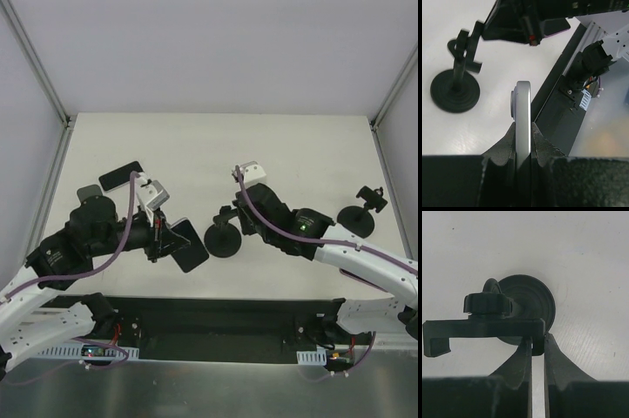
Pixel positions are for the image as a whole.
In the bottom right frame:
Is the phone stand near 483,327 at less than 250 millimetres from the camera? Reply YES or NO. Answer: YES
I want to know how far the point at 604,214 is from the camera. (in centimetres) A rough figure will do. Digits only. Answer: 34
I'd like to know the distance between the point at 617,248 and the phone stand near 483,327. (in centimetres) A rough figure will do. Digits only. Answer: 30
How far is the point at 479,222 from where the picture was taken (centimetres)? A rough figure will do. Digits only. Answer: 36
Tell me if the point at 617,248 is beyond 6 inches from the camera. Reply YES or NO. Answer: YES
